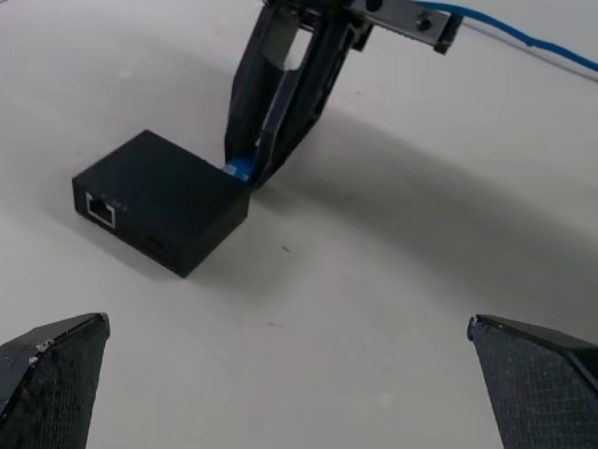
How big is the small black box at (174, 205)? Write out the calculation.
Real size ≈ 5.7 cm
Endpoints: (102, 161), (224, 236)
Size in pixels = √((224 - 102)² + (236 - 161)²) = 143 px
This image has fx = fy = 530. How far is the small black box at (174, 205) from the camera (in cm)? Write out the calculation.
Depth = focal length · real size / size in pixels = 530 · 5.7 / 143 = 21.1 cm
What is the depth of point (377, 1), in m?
0.184
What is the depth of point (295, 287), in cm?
19.8
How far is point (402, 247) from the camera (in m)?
0.220
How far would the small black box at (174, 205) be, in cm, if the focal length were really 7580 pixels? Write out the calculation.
Depth = focal length · real size / size in pixels = 7580 · 5.7 / 143 = 302.1 cm
